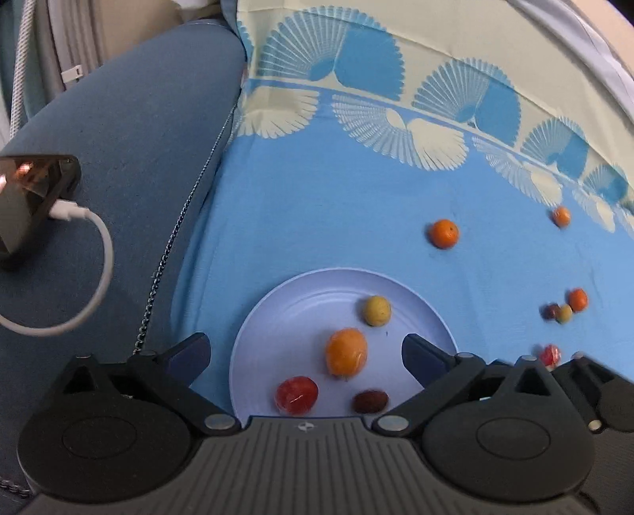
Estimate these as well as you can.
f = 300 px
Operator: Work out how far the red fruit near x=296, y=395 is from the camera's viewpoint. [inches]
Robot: 8.1 in
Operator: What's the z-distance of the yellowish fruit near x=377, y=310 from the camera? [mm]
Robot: 263 mm
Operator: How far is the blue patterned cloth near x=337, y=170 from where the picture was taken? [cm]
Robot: 40.9 cm
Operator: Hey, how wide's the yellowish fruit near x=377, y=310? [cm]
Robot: 2.6 cm
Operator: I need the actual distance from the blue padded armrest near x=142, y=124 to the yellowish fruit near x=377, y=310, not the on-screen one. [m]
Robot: 0.269 m
